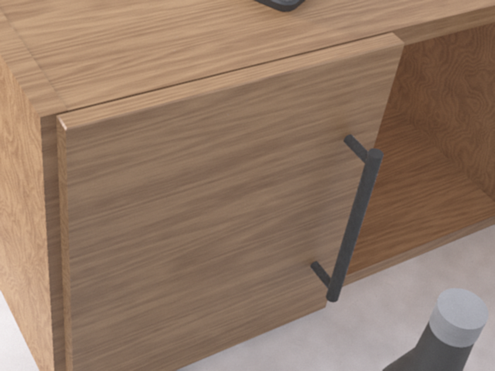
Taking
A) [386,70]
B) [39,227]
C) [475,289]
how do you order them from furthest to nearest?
[475,289] → [386,70] → [39,227]

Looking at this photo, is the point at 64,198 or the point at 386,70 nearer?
the point at 64,198

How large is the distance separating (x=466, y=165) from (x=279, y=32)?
41.2cm

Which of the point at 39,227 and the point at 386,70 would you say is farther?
the point at 386,70

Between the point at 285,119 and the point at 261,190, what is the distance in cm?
6.3

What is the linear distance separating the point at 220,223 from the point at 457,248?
346 mm

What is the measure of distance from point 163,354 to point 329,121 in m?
0.235

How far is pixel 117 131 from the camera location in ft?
1.578

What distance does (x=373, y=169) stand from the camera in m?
0.587

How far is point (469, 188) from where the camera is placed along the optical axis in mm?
891

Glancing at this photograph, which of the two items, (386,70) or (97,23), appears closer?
(97,23)

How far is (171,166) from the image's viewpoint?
52.5cm

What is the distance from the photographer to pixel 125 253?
0.559 m

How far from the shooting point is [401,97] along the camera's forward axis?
963 millimetres

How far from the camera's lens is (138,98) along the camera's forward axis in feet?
1.598

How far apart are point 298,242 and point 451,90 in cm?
32.0

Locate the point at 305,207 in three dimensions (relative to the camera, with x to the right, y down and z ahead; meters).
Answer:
(0.044, 0.017, 0.637)

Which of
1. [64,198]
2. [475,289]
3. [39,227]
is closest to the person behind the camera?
[64,198]

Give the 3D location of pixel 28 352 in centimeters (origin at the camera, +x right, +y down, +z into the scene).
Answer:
(-18.2, 13.8, 69.4)

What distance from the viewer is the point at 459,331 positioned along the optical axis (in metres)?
0.473

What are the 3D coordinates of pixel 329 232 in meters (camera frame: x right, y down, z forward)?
(0.066, 0.038, 0.680)

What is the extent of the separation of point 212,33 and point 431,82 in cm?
42.9

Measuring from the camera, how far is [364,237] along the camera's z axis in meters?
0.818
